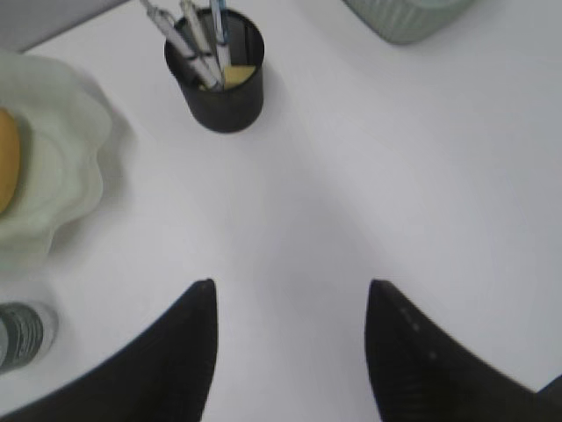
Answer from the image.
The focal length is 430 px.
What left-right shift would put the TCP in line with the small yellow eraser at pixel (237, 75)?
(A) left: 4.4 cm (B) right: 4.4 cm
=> A
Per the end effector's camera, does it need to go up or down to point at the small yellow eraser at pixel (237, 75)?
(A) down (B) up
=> B
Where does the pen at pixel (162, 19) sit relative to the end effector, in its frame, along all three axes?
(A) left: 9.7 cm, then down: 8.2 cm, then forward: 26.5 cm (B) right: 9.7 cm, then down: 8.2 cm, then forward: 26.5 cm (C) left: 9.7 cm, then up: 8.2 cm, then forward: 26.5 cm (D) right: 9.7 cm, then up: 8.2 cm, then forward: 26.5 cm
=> C
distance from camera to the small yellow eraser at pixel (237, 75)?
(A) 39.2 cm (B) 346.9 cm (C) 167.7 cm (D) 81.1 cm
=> A
